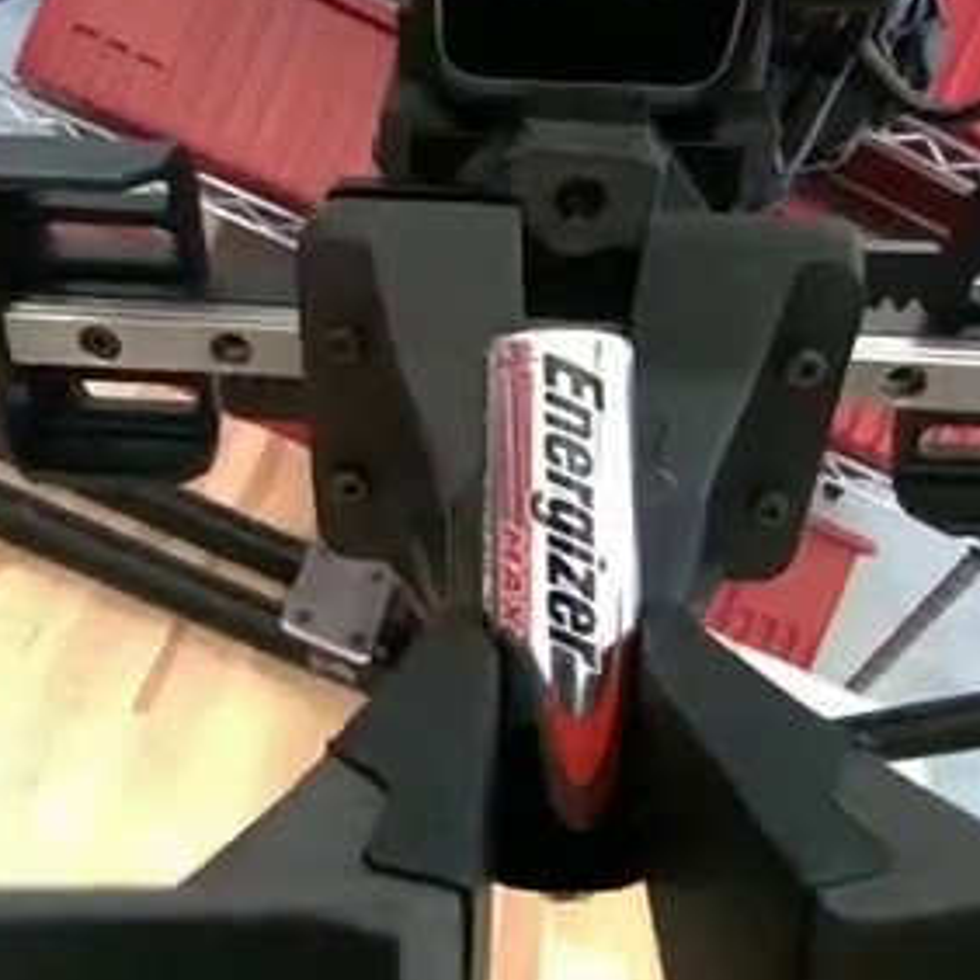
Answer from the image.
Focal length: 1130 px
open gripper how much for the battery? 13 mm
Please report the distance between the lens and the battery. 96 mm
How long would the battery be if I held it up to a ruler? 42 mm
